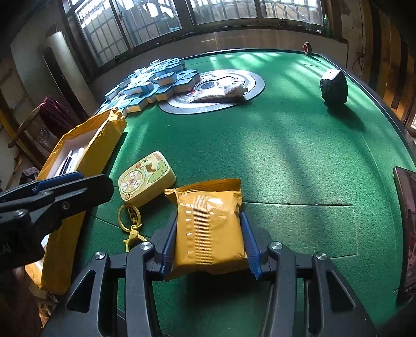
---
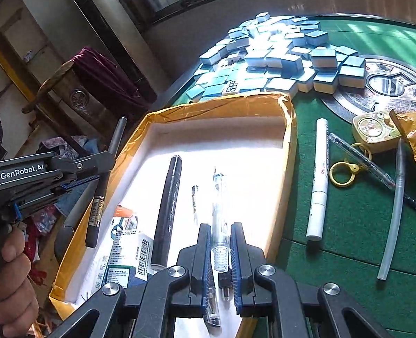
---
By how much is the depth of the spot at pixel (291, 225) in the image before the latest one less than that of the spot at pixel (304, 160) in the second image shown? 4 inches.
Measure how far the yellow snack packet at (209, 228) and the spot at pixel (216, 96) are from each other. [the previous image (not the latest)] 9 inches.
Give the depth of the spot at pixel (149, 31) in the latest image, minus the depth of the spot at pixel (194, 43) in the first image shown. 22 inches.
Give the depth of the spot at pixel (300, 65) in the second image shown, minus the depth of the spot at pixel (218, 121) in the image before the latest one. 3 inches.
